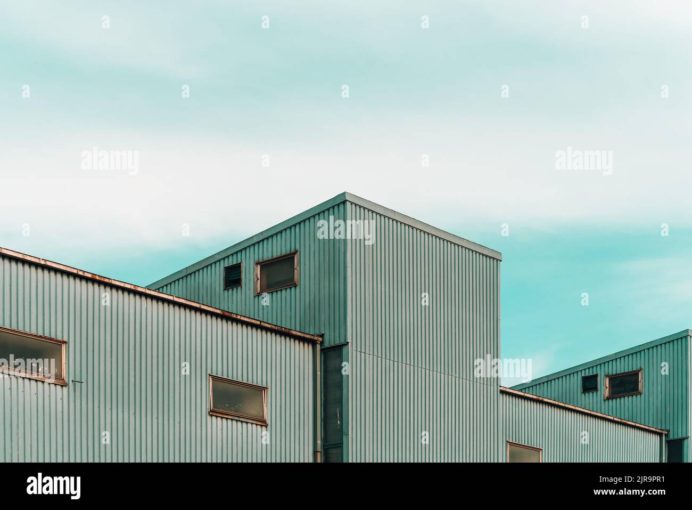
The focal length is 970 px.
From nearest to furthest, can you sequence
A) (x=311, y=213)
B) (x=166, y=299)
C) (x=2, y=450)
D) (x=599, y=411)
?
(x=2, y=450) → (x=166, y=299) → (x=311, y=213) → (x=599, y=411)

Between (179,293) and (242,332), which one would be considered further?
(179,293)

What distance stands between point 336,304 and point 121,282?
764 cm

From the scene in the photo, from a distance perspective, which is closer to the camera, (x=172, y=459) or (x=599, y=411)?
(x=172, y=459)

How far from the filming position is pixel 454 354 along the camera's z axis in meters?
33.9

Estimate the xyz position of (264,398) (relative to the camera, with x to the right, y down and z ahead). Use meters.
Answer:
(-2.44, 4.30, 29.08)

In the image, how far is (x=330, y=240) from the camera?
3150cm

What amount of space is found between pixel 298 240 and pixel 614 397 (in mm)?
21942

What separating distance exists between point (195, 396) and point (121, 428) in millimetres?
2630

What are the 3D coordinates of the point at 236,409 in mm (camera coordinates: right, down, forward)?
(-3193, 4506, 28250)

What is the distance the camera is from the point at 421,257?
33500mm

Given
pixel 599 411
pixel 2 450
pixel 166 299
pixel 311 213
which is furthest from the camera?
pixel 599 411

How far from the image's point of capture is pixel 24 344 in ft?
77.7

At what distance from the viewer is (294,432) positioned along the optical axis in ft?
97.2

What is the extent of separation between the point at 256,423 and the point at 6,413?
799 centimetres

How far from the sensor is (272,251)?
110ft

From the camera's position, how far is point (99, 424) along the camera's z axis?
81.3ft

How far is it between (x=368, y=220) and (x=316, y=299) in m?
3.10

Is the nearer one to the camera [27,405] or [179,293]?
[27,405]

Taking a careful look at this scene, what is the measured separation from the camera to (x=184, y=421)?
87.8ft

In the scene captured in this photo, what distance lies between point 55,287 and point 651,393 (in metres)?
30.7

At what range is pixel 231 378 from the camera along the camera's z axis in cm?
2841

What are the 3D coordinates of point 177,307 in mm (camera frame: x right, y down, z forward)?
(-4793, 1484, 27531)
